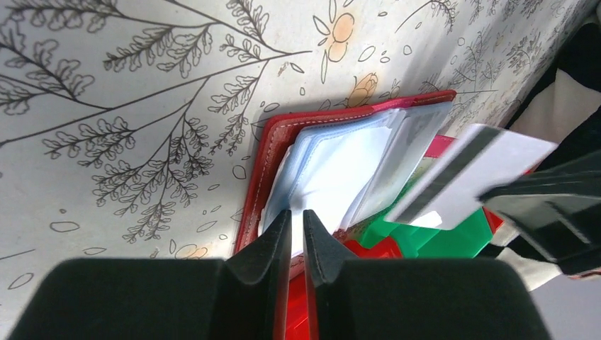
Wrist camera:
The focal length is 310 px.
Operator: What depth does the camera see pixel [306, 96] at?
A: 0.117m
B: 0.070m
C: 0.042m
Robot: A: 0.117m
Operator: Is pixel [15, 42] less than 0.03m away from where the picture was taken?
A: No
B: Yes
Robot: A: No
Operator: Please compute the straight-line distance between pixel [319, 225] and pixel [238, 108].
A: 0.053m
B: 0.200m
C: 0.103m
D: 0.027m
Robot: A: 0.053m
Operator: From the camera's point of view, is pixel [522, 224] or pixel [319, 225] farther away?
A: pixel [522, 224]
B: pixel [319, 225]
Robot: A: pixel [522, 224]
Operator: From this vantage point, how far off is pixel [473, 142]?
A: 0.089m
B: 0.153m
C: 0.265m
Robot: B: 0.153m
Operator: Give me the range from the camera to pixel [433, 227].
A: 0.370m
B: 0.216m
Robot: B: 0.216m
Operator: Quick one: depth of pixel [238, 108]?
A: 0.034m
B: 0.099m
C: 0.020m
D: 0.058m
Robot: B: 0.099m
